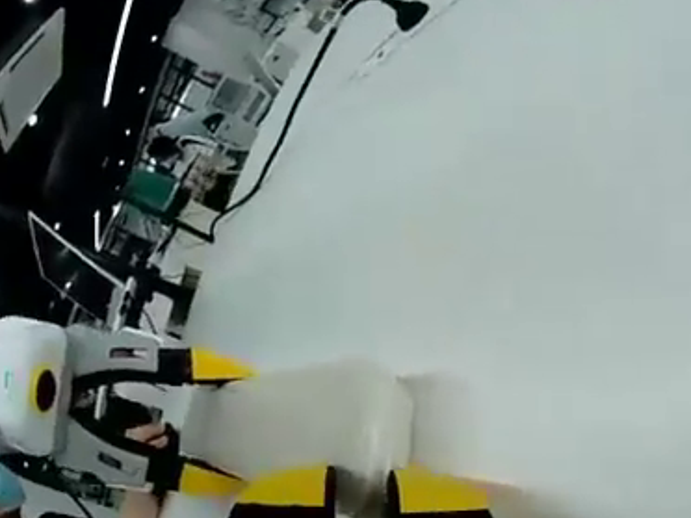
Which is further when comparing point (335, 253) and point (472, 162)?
point (335, 253)

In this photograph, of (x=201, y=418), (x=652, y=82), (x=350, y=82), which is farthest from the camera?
(x=350, y=82)

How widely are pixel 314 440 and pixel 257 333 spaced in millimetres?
199

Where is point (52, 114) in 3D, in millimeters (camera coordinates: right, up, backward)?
(-3355, 1743, -3349)

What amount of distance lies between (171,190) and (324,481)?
2.044 metres

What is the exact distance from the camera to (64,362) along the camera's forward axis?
0.180 metres

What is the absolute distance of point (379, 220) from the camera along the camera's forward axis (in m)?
0.231

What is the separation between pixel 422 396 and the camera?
0.474 feet

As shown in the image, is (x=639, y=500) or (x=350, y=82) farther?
(x=350, y=82)

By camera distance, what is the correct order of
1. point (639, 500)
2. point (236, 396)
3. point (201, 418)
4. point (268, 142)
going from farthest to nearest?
point (268, 142) → point (201, 418) → point (236, 396) → point (639, 500)

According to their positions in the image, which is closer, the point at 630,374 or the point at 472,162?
the point at 630,374

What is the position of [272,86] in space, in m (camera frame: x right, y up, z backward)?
(-0.522, 1.235, -2.566)

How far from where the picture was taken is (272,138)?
0.676 metres

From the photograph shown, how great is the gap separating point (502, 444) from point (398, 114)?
9.37 inches

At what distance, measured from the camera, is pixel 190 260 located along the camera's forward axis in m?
2.042

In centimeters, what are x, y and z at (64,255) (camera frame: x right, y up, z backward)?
(-54.3, 1.9, -61.4)

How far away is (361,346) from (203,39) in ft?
21.054

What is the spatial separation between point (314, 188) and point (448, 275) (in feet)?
0.709

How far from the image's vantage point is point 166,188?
1871 millimetres

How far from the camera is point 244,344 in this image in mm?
339

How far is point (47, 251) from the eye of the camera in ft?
2.072

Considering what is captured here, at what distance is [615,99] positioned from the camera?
0.120 meters

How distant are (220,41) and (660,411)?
6.467 meters
